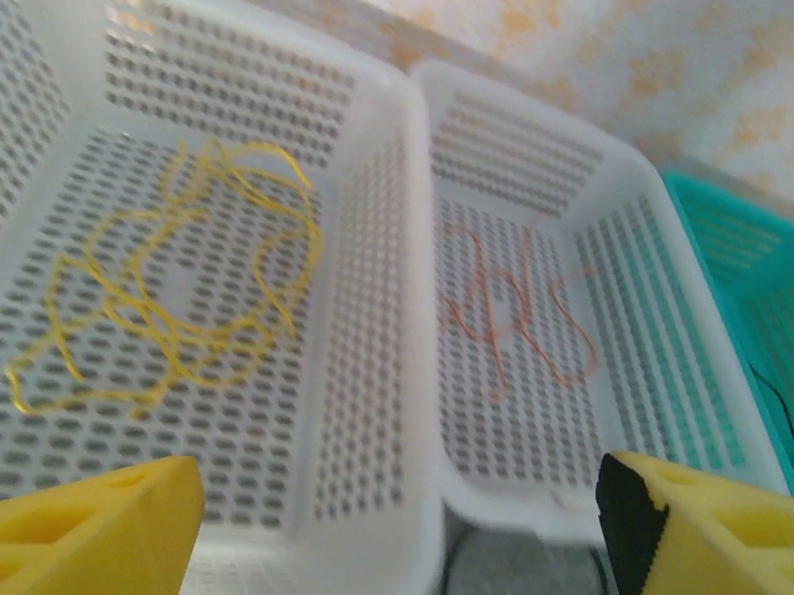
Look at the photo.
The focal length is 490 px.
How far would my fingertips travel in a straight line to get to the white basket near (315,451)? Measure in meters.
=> Close to 0.203 m.
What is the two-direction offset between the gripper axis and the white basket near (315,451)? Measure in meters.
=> Shift 0.047 m to the left and 0.132 m down.
